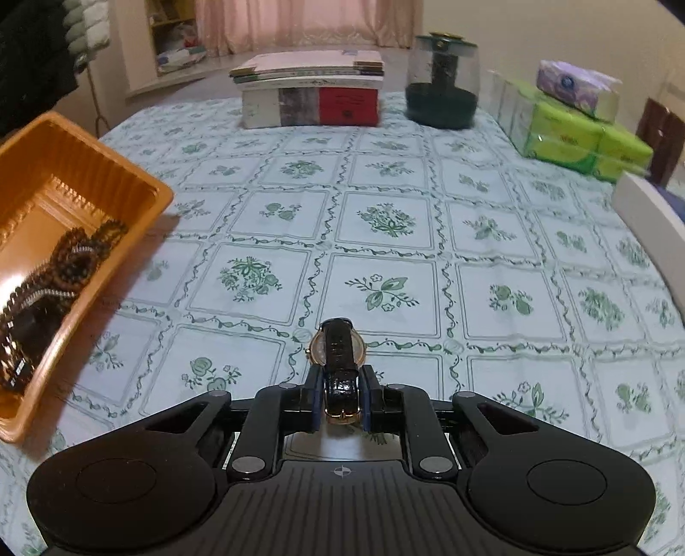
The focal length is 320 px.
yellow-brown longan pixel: yellow-brown longan not found
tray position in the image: (163, 193)
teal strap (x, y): can't see any teal strap
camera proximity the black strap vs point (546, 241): the black strap
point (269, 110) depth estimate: 44.4 cm
